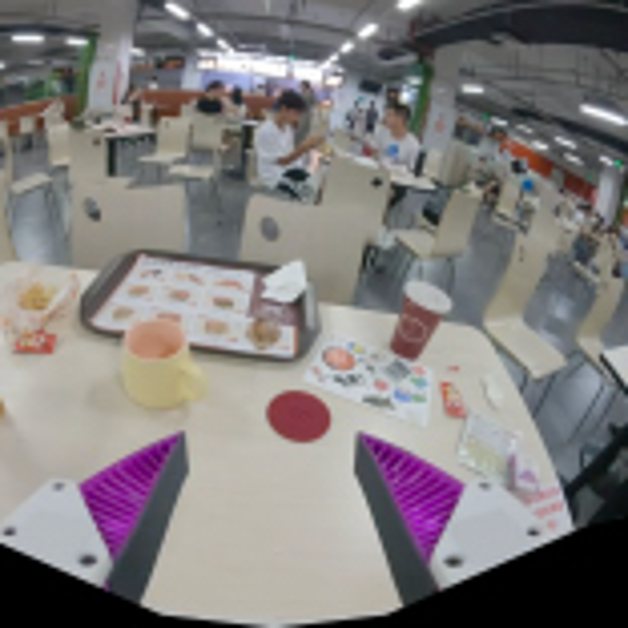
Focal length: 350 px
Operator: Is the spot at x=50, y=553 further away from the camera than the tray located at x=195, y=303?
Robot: no
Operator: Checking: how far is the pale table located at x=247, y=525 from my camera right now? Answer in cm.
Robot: 33 cm
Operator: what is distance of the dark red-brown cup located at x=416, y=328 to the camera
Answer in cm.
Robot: 59 cm
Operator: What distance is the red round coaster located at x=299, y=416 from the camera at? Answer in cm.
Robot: 48 cm
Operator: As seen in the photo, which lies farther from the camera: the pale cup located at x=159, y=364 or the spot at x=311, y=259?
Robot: the spot at x=311, y=259
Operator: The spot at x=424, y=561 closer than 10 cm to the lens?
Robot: yes
